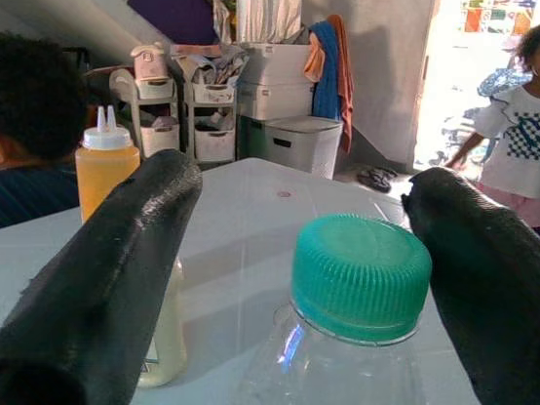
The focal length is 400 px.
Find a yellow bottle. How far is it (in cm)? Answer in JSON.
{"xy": [107, 158], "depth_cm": 33.4}
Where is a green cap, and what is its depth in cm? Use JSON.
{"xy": [361, 270], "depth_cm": 7.4}
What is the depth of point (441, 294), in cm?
8.6
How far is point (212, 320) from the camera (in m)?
0.36
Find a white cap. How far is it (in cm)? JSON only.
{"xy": [107, 136], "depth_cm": 34.3}
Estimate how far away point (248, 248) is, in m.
0.50
